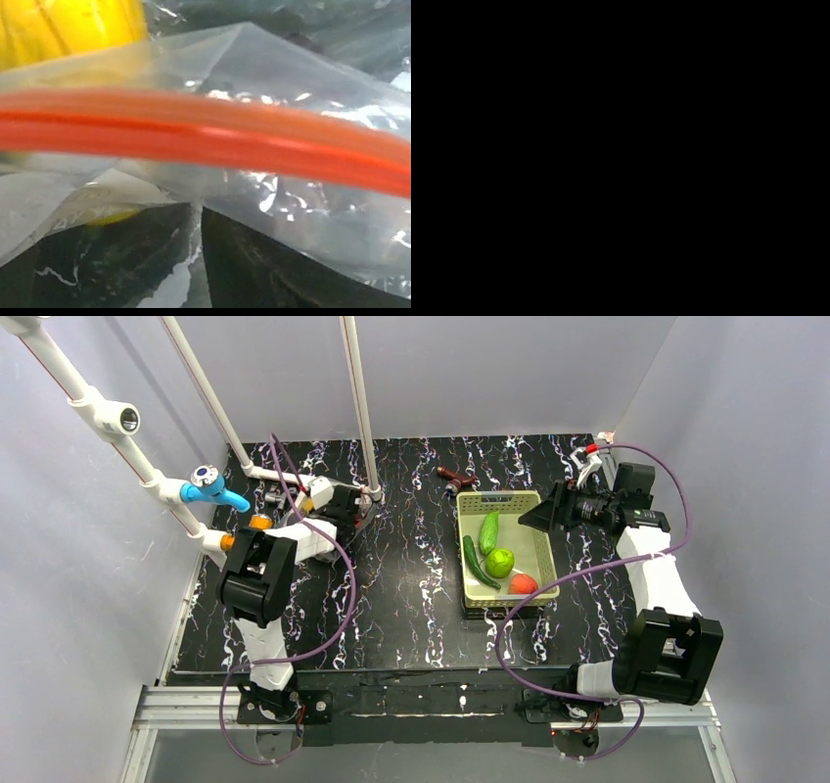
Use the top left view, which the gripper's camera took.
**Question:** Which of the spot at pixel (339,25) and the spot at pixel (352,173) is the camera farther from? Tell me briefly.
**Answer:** The spot at pixel (339,25), by depth.

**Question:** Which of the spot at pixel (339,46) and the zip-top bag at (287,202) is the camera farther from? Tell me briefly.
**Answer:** The spot at pixel (339,46), by depth.

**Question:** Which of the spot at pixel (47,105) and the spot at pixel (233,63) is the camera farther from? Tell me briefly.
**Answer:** The spot at pixel (233,63), by depth.

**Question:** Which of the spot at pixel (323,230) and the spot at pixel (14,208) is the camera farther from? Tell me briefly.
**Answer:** The spot at pixel (323,230), by depth.

